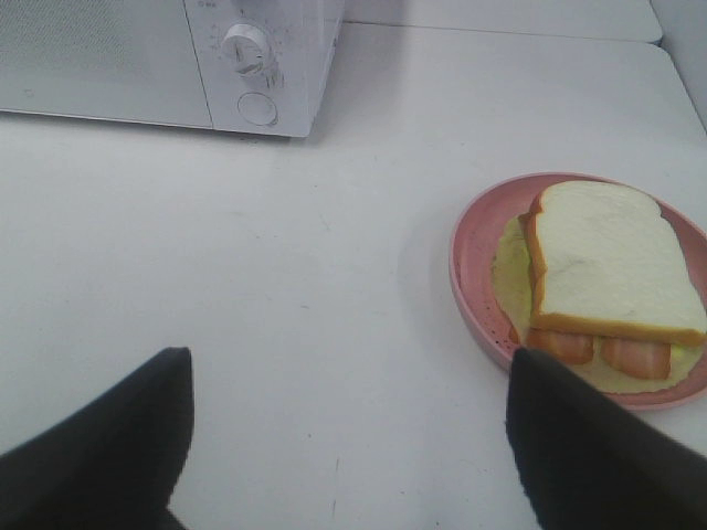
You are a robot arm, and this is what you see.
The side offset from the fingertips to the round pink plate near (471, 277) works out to 9.7 cm to the right.
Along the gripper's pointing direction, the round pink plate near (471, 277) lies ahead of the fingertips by 28.5 cm.
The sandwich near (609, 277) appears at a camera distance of 38.0 cm.
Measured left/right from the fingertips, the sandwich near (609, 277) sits 18.0 cm to the right.
